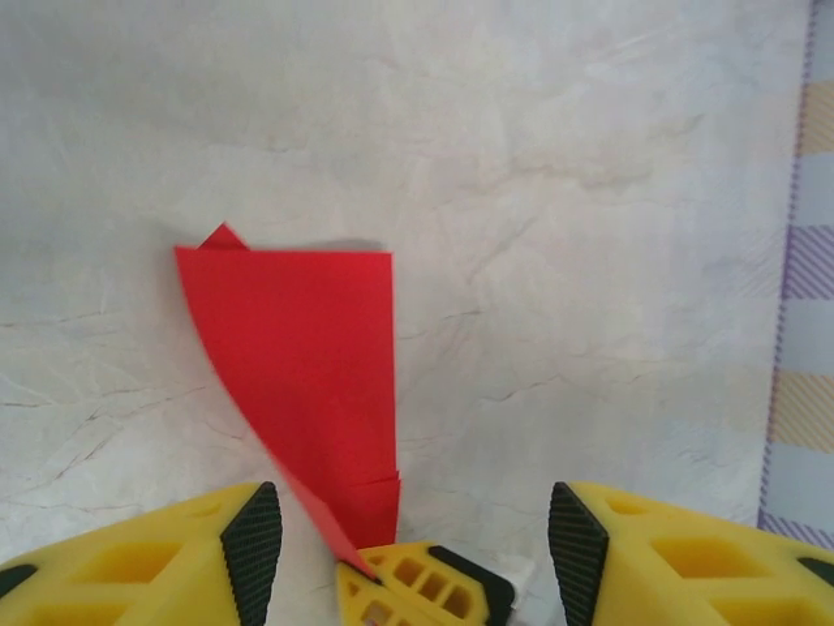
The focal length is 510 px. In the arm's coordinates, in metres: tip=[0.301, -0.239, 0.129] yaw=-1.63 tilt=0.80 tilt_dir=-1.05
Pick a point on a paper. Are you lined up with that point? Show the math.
Paper: at (299, 352)
Where the gripper would land if lowered straight down: (201, 403)
Error right in the image ≈ 0.036 m
Error up in the image ≈ 0.015 m
Image right, in the arm's axes = (cos(yaw), sin(yaw)) = (cos(-1.63), sin(-1.63)) = (-0.059, -0.998)
Image up, in the arm's axes = (-sin(yaw), cos(yaw)) = (0.998, -0.059)
Move = error right × image right + error up × image up = 0.036 × (-0.059, -0.998) + 0.015 × (0.998, -0.059) = (0.013, -0.037) m
Goal = tip + move = (0.301, -0.239) + (0.013, -0.037) = (0.314, -0.276) m
Distance to move = √(0.013² + (-0.037)²) = 0.039 m
Lined up (within 0.02 m)? 0.039 ≥ 0.02, so no
